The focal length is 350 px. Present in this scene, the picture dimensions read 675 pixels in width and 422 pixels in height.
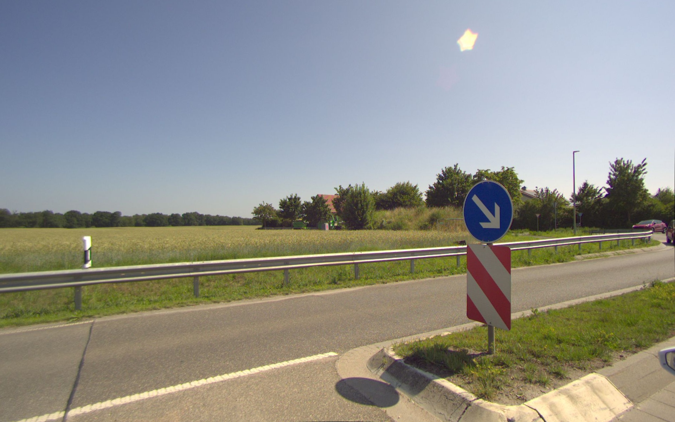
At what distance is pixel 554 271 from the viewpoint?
335 inches

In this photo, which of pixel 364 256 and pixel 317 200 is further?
pixel 317 200

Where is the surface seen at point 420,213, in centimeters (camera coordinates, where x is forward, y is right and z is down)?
(4564, 1063, -1)

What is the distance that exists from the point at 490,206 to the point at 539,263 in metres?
8.59

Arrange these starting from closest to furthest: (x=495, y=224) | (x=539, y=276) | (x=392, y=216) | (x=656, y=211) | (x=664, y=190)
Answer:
(x=495, y=224), (x=539, y=276), (x=392, y=216), (x=656, y=211), (x=664, y=190)

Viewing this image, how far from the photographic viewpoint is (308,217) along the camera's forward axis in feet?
243

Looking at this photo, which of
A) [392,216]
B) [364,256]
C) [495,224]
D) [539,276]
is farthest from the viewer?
[392,216]

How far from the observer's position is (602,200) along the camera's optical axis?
191 feet

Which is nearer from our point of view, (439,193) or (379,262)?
(379,262)

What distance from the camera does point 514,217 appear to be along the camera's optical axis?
212 ft

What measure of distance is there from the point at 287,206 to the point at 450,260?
6737 centimetres

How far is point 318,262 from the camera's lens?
10726 millimetres

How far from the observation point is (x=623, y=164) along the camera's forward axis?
54583 mm

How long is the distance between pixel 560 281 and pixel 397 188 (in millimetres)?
57220

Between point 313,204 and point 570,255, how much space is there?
64.2m

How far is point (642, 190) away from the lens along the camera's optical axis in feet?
173

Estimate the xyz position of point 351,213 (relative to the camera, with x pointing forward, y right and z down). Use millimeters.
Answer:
(53855, 1709, 21)

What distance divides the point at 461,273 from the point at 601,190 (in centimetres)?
6345

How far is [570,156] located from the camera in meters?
33.4

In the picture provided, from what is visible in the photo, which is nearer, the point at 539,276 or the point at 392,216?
the point at 539,276

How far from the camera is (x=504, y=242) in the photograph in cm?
321

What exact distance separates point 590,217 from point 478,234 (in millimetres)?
65987

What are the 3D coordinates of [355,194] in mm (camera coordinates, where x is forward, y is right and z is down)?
(53197, 2435, -2741)
